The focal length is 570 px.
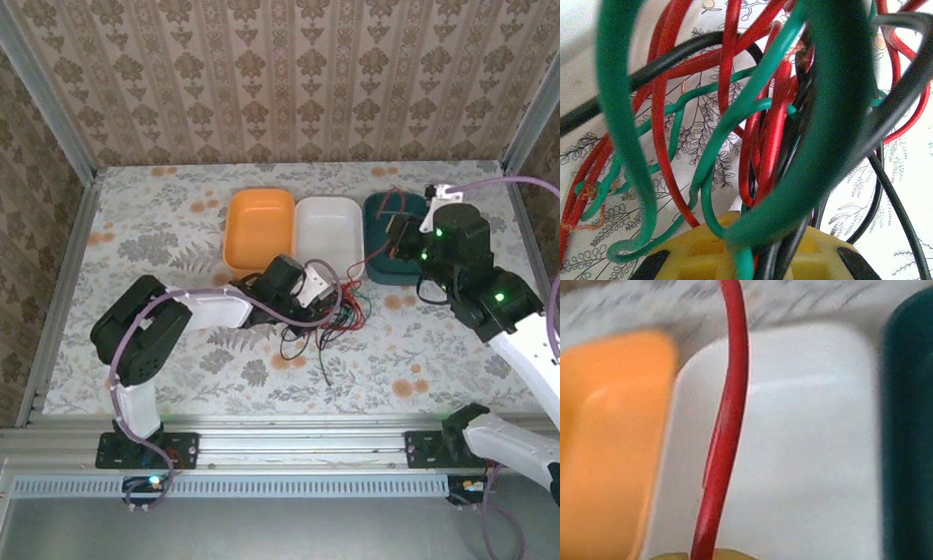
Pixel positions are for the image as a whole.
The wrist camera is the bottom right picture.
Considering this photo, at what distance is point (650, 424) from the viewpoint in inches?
21.23

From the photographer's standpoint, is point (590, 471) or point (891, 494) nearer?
point (891, 494)

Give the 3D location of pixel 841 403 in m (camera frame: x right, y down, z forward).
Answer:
(0.077, -0.014, 0.477)

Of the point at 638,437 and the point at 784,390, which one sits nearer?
the point at 784,390

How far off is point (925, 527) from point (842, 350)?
0.480 ft

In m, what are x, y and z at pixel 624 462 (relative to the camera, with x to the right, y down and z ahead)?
(-0.115, 0.039, 0.530)

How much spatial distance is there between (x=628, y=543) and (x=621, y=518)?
26 mm

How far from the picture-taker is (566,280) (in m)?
0.711

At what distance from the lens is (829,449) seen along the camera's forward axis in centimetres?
46.2

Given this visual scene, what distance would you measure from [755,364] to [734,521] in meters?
0.136

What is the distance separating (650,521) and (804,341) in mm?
189

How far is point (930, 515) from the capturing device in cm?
40.8

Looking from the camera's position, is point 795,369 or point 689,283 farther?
point 689,283

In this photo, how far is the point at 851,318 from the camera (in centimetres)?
52.2

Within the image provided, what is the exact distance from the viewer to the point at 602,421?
22.25 inches

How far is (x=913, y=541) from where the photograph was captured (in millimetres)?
396

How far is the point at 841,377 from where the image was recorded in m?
0.488

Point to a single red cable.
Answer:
[724,414]
